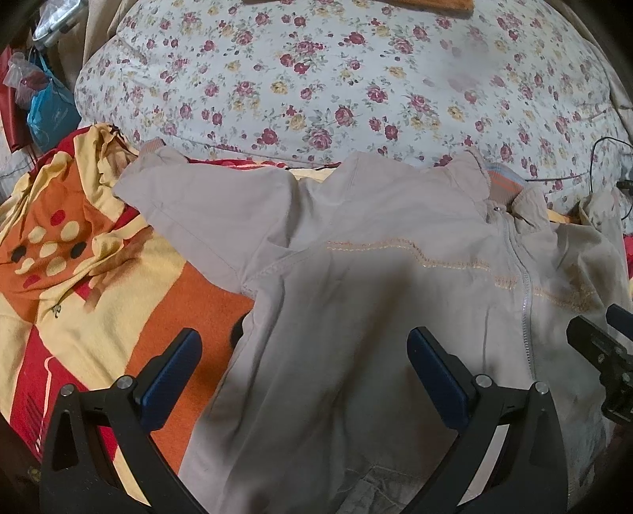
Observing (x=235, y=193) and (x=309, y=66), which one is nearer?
(x=235, y=193)

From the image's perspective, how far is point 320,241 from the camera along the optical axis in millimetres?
181

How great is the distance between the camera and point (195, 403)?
0.396 ft

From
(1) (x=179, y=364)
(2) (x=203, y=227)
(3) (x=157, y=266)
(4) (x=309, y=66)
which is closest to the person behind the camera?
(1) (x=179, y=364)

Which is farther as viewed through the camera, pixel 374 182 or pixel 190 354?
pixel 374 182

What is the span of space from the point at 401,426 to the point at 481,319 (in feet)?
0.271

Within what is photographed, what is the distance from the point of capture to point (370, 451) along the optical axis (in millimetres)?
90

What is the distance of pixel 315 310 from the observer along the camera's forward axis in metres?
0.136

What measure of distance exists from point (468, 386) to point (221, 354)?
0.139m

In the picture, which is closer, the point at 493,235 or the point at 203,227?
the point at 203,227

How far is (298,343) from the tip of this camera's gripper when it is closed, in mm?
12

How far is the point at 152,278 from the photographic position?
0.189 m

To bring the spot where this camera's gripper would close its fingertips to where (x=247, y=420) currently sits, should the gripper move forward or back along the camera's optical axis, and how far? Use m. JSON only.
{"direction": "back", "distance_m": 0.028}

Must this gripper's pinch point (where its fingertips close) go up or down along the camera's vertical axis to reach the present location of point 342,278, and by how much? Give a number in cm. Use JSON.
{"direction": "up", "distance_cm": 2.3}

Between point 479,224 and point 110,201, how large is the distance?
0.506 m

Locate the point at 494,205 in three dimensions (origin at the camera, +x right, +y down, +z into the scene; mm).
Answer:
(255, -73, 251)

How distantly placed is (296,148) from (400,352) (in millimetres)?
296

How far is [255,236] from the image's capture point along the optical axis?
0.551ft

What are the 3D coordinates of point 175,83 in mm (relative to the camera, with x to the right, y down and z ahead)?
(-237, -320, 309)

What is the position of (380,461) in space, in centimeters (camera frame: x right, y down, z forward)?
(3.8, 10.1, 8.6)

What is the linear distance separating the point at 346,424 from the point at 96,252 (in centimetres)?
30.3

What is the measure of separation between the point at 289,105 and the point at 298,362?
0.325 m

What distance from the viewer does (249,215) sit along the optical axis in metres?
0.176

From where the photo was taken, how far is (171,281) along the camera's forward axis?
19.1 cm

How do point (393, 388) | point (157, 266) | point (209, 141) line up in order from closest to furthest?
point (393, 388) < point (157, 266) < point (209, 141)

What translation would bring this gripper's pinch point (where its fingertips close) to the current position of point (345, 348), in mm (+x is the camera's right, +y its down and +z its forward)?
(22, 12, -9)

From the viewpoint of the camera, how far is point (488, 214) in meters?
0.232
